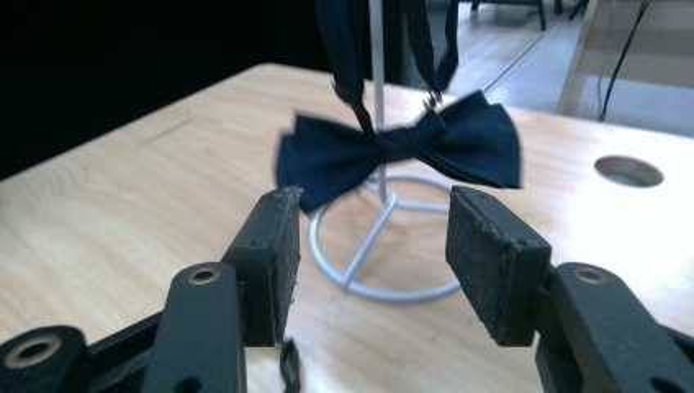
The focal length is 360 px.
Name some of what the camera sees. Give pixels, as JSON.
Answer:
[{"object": "hanging bow tie", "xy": [401, 156]}]

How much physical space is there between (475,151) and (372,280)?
0.397 feet

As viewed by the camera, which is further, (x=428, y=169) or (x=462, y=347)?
(x=428, y=169)

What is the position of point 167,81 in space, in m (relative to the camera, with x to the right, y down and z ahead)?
(-0.569, -0.367, 1.130)

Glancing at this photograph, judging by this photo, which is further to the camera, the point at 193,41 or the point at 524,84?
the point at 524,84

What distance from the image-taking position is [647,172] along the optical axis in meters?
0.30

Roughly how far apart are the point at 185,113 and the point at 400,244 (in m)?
0.38

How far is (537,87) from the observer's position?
1.93 m

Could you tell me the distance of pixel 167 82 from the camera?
1.13 m

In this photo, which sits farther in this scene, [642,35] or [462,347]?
[642,35]

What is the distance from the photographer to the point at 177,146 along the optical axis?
41.8 centimetres

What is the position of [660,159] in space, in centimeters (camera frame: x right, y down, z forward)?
(28.2, -3.3, 31.6)

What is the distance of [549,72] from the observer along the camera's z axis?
2063 millimetres

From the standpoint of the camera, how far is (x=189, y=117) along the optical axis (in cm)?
48.3

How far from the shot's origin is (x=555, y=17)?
291.2cm

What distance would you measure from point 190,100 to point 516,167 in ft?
1.64

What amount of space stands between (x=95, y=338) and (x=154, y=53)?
1.08m

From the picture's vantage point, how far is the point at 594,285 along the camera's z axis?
0.06 metres
